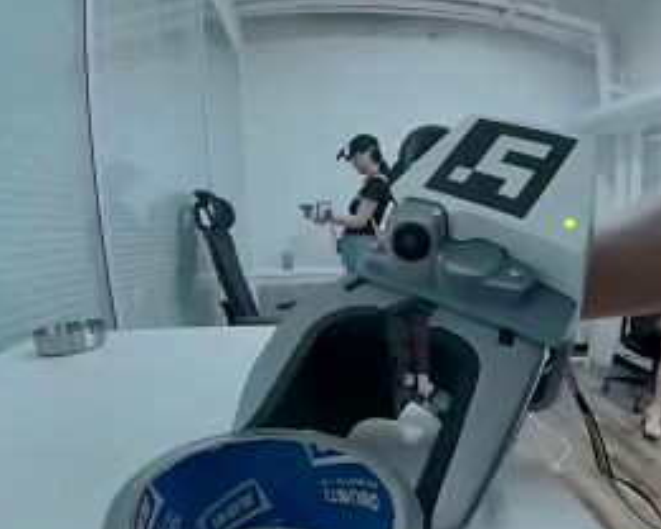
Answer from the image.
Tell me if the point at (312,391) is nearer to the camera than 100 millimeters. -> No
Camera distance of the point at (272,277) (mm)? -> Roughly 2505 millimeters from the viewpoint.
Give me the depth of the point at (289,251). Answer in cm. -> I'd say 315.5 centimeters.
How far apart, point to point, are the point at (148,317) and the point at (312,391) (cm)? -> 102.5 centimeters
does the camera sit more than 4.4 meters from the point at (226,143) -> No
